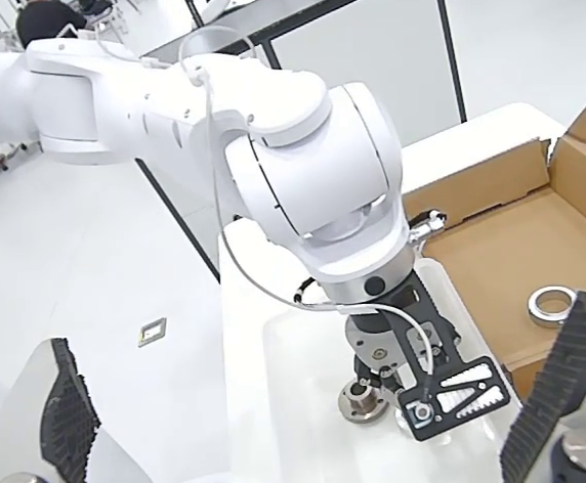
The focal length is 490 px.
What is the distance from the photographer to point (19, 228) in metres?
3.64

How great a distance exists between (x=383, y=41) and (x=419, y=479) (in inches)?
36.35

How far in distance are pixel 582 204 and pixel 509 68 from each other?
7.399 ft

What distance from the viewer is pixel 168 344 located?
1.85 metres

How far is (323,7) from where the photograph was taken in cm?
104.6

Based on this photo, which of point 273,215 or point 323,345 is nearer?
point 273,215

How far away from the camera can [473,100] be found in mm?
2439

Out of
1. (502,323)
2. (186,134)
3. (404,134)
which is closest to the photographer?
(186,134)

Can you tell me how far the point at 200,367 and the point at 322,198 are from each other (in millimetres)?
1472

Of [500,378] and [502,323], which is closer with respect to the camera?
[500,378]

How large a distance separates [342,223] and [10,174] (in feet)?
17.96

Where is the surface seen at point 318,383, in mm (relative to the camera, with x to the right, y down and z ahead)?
(21, 165, 556)

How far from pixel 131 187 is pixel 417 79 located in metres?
2.55

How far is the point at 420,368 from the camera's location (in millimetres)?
317

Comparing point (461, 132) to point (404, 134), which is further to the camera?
point (404, 134)

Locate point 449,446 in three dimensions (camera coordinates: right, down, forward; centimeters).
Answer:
(13.9, 19.1, 42.8)

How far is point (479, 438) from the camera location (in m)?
0.42

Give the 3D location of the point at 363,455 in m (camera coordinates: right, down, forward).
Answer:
(0.062, 0.211, 0.458)

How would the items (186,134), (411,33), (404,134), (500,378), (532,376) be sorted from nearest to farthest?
(500,378) < (186,134) < (532,376) < (411,33) < (404,134)

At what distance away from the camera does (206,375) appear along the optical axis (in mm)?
1626

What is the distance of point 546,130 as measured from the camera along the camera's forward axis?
2.542ft

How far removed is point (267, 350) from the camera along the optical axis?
19.73 inches

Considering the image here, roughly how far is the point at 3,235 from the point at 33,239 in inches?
18.98
